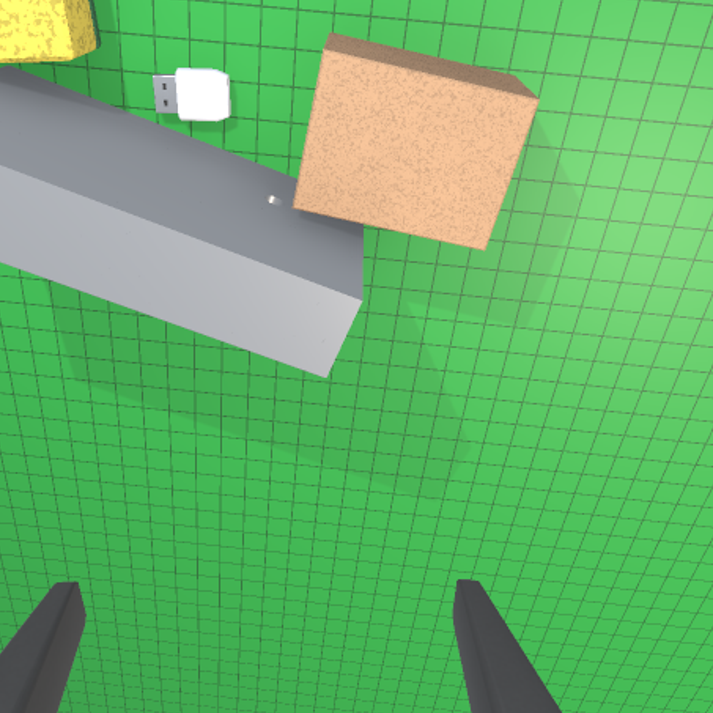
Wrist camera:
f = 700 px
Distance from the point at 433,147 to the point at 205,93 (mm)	116
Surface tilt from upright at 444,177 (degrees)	90
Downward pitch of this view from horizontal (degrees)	59
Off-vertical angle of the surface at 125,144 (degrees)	0
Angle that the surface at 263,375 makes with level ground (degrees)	0
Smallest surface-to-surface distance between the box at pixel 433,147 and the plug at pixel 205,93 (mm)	40
